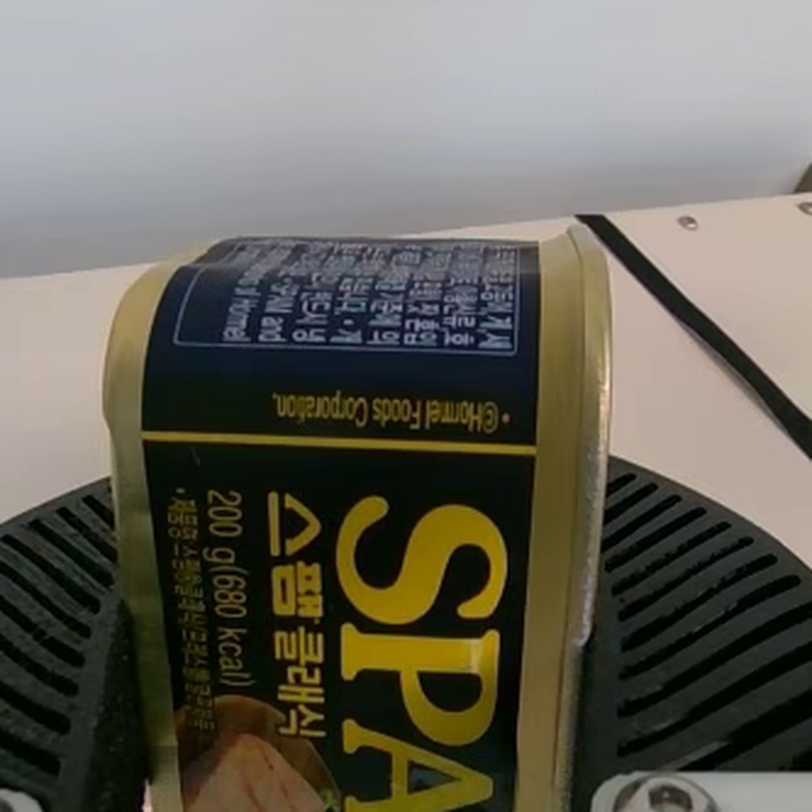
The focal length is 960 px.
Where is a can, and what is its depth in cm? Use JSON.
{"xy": [362, 425], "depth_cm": 8.9}
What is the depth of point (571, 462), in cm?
8.9
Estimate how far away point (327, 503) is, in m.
0.09
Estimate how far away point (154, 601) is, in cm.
9.7
